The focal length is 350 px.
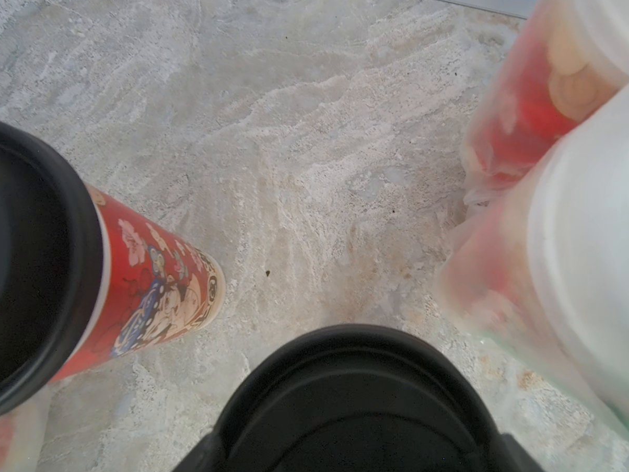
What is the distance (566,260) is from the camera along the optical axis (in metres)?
0.10

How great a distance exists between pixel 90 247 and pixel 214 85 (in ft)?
0.75

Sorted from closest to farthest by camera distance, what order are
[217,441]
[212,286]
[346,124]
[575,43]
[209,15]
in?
1. [217,441]
2. [575,43]
3. [212,286]
4. [346,124]
5. [209,15]

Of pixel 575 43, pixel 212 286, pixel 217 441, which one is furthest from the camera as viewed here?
pixel 212 286

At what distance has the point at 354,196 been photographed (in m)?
0.28

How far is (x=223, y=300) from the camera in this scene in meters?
0.28

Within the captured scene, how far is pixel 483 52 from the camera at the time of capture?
0.30 metres

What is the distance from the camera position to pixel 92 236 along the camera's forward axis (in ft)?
0.40

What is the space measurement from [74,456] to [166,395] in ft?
0.24

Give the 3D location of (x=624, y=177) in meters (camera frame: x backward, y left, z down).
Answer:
(-0.079, -0.079, -0.014)

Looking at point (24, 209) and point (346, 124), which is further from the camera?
point (346, 124)

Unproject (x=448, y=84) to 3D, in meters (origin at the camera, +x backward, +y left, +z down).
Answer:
(-0.294, -0.116, -0.121)

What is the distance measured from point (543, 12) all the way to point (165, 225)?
27.7 centimetres

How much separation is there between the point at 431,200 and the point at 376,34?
145mm

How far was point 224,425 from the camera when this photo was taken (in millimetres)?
96

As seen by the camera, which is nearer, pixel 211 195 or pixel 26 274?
pixel 26 274

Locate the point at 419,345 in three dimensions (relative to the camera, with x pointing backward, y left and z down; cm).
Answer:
(-9.6, -3.0, 2.9)

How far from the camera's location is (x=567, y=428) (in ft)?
0.78

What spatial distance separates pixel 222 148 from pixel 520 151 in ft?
0.73

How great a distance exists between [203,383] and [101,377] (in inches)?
2.93

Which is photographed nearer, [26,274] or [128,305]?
[26,274]

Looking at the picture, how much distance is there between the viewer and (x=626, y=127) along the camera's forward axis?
0.263 ft

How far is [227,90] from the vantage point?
0.31 meters
